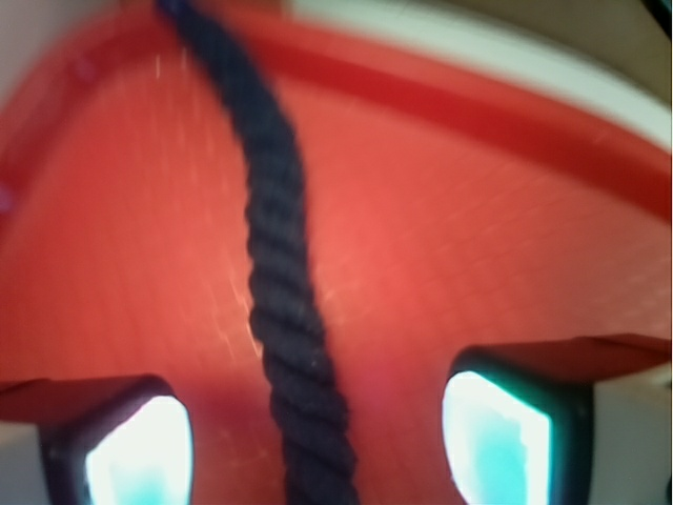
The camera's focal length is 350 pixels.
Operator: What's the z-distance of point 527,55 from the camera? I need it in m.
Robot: 0.129 metres, roughly.
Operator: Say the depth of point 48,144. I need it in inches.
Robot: I'd estimate 4.8 inches.
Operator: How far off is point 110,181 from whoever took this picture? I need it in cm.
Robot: That's 12.1 centimetres.
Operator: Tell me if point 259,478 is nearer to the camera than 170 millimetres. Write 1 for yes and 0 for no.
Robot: 1
